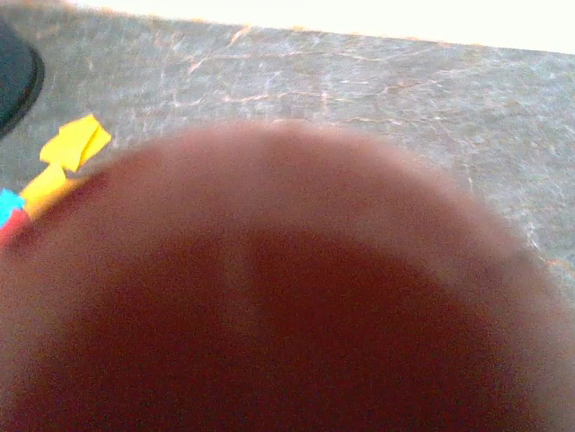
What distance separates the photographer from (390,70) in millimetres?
398

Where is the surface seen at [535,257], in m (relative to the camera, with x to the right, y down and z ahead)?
(0.203, 0.037, 0.289)

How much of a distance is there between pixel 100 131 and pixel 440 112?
1.212 ft

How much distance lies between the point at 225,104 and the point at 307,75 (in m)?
0.101

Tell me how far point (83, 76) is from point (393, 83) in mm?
376

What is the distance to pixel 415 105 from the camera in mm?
372

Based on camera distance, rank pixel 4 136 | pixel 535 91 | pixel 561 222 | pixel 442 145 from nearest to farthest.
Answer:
pixel 561 222
pixel 442 145
pixel 535 91
pixel 4 136

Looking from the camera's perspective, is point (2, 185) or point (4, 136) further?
point (4, 136)

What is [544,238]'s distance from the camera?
0.970 feet

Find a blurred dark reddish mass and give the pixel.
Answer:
(269, 315)

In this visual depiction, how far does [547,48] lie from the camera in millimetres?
395

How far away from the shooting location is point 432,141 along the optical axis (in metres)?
0.349

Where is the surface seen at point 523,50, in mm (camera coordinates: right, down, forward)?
(265, -185, 397)

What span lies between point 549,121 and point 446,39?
15.2 centimetres

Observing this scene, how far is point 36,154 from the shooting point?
0.381 metres

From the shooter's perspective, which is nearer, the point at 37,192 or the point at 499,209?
the point at 499,209

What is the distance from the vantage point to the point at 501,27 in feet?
1.277

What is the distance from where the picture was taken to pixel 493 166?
0.331 m
